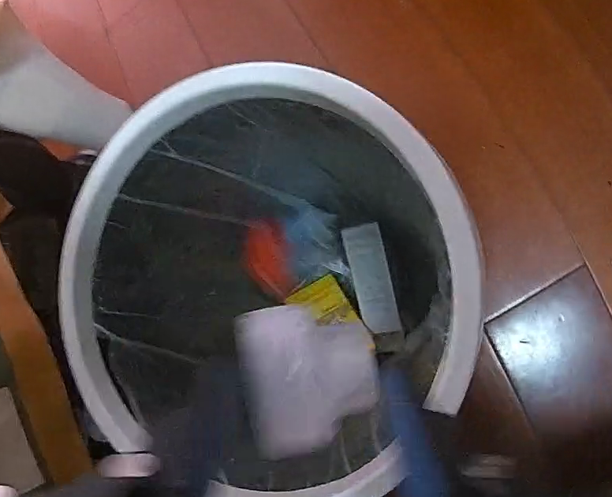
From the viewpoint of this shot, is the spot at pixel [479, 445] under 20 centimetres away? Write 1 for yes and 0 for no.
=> 0
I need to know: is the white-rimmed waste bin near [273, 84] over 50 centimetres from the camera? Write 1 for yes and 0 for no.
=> 0
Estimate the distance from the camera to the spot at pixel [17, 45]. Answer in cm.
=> Roughly 42.5 centimetres
